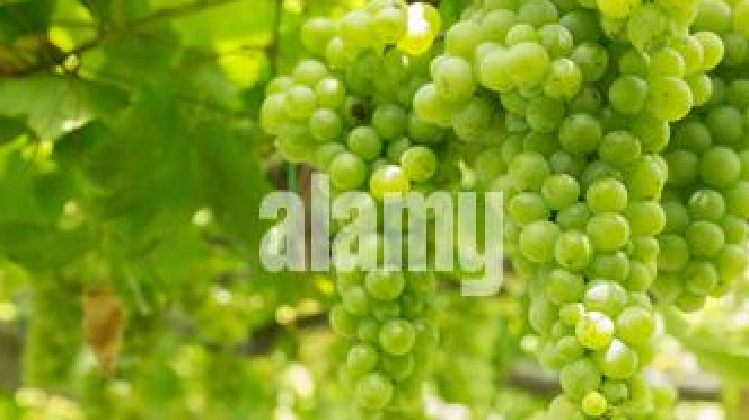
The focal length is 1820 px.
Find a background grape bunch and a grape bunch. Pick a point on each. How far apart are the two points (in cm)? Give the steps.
Background grape bunch: pixel (380, 163), depth ≈ 83.2 cm
Grape bunch: pixel (580, 141), depth ≈ 78.4 cm
Offset in the image plane ≈ 8.7 cm
Depth offset = 83.2 − 78.4 = 4.8 cm
Total distance = √(offset in the image plane² + depth offset²) = √(8.7² + 4.8²) = 9.9 cm
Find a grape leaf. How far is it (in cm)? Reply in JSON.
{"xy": [55, 102], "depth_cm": 105.3}
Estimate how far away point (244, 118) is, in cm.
112.0
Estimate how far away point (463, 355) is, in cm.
146.7
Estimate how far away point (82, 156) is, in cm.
108.6
